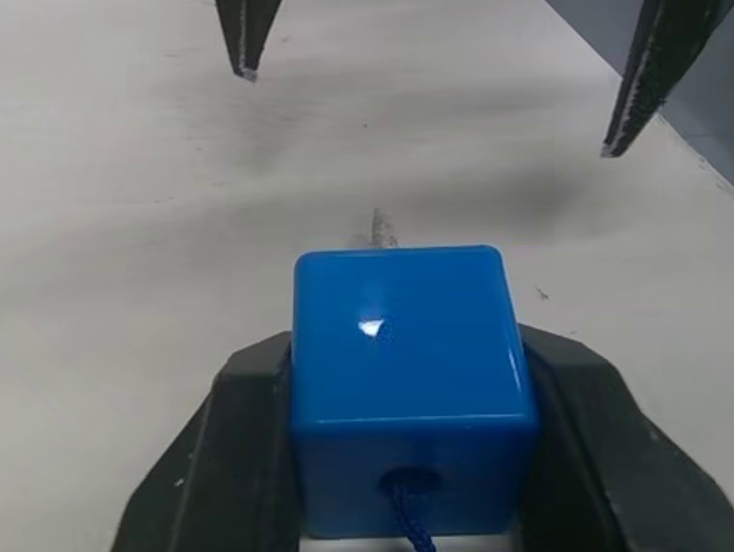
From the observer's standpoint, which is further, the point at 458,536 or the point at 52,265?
the point at 52,265

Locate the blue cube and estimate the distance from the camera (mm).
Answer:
[411, 378], 77 mm

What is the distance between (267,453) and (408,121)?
118 millimetres

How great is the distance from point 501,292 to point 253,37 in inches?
2.92

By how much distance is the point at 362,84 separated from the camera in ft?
0.595

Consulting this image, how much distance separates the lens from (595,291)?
124 mm

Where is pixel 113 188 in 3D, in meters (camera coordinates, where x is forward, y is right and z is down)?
(0.151, -0.059, -0.020)

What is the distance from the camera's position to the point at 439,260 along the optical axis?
0.294ft

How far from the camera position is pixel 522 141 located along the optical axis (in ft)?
0.524

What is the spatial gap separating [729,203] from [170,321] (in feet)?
0.383

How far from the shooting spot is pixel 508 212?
5.54 inches

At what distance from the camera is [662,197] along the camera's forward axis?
0.471 ft

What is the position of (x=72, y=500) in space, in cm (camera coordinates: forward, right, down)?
(9.5, -4.4, 3.3)

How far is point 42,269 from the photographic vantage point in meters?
0.131

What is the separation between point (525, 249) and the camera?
13.2 cm

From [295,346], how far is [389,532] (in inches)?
1.17

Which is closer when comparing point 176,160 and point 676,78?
point 676,78

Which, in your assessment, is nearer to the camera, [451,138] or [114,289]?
[114,289]
